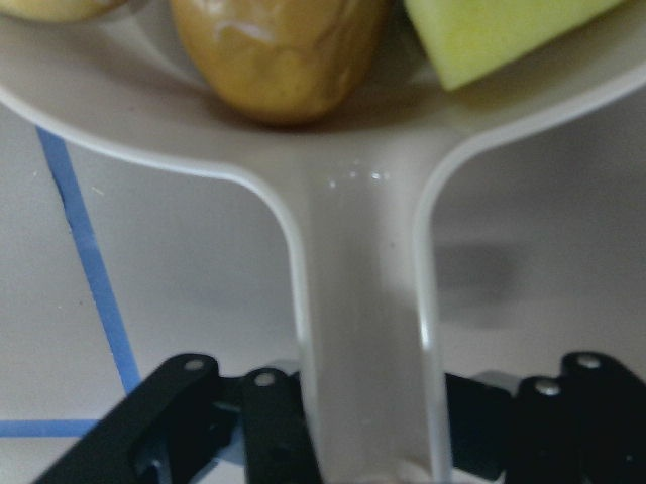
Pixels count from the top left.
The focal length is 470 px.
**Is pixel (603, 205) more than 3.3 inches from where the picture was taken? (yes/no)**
yes

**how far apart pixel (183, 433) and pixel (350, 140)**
3.3 inches

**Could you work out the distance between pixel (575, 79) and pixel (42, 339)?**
8.7 inches

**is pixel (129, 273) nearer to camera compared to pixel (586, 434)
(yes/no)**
no

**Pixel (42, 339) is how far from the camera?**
8.0 inches

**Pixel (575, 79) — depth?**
4.6 inches

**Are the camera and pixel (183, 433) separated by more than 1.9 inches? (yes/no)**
yes

